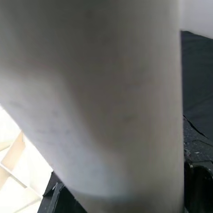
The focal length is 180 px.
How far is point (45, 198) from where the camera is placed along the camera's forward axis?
6.4 centimetres

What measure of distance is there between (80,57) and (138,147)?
1.21 inches

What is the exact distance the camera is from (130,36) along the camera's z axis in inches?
1.76

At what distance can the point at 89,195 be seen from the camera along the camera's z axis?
61mm

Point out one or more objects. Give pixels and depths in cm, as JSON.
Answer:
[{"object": "white table leg", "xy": [99, 97], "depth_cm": 4.9}]

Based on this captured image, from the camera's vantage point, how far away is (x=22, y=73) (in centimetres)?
4.7

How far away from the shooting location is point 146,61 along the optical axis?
47mm

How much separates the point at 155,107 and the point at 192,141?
26 mm

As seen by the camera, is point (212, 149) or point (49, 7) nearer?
point (49, 7)

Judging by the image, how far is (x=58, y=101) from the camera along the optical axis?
0.05m

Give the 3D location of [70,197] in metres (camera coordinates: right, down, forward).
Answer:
(-0.013, 0.032, 0.064)

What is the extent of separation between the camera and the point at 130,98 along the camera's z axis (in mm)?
49

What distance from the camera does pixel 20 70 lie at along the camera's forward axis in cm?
4.7

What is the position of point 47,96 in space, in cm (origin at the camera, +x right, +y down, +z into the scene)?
(-1.6, -0.3, 4.9)

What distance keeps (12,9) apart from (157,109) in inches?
1.72

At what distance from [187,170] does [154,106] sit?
27 mm
